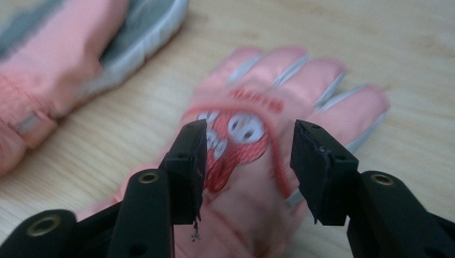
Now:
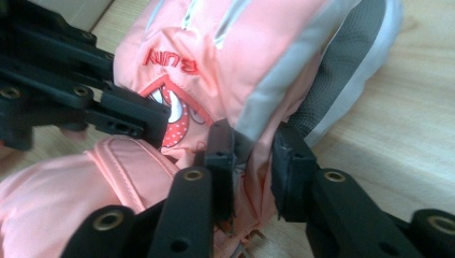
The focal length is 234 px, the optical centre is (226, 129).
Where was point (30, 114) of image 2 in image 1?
moved
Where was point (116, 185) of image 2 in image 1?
out of view
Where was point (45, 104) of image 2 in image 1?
moved
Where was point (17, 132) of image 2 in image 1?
moved
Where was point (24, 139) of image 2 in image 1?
moved
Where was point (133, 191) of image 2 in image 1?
out of view
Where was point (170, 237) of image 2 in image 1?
on the gripper
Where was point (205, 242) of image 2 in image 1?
on the gripper
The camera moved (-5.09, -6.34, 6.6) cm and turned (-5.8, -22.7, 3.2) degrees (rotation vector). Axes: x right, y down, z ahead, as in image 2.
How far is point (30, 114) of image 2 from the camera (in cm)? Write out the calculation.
Same point in image 1: it moved, so can't triangulate
Depth by eye ≈ 8.5 cm
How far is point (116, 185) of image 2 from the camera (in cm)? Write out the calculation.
Same point in image 1: out of view, so can't triangulate
Depth by eye ≈ 8.1 cm
